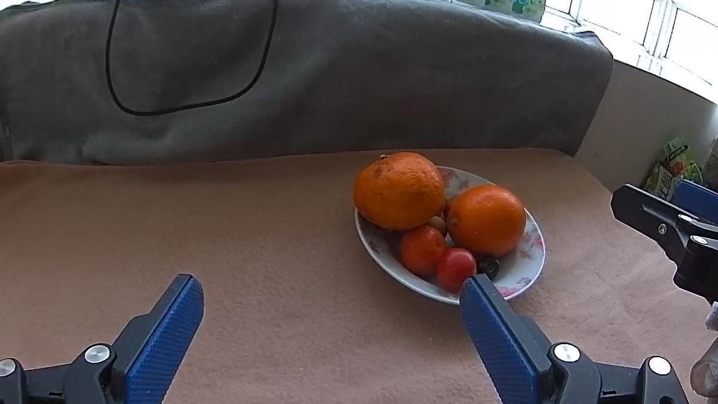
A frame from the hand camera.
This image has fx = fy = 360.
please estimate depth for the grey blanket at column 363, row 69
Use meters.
0.346 meters, roughly.
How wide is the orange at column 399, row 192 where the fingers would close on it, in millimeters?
I'd say 69 millimeters.
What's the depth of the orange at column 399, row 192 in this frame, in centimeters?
Roughly 26.4 centimeters.
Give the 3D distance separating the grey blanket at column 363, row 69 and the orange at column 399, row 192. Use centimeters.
About 14.5 centimeters apart.
